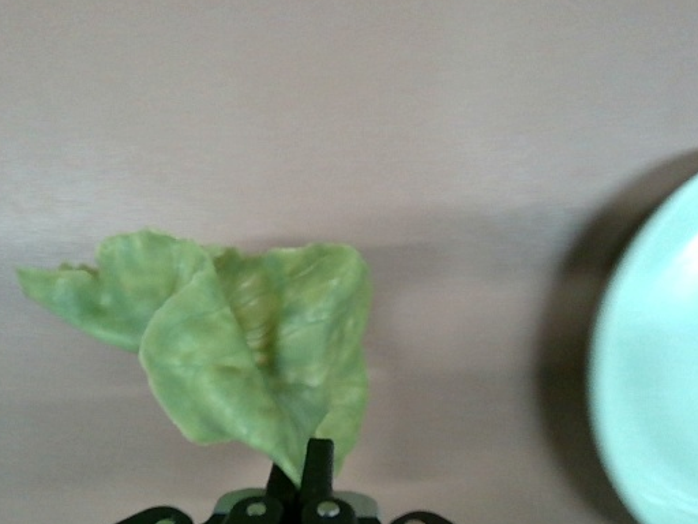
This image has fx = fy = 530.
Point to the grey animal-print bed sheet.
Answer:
I'd need a view that shows the grey animal-print bed sheet, and this one doesn't.
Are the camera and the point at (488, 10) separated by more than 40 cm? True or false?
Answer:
false
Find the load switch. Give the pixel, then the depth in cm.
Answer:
No load switch in view, so I can't say.
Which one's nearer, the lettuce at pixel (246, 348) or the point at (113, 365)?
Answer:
the lettuce at pixel (246, 348)
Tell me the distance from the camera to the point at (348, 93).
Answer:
approx. 22.3 cm
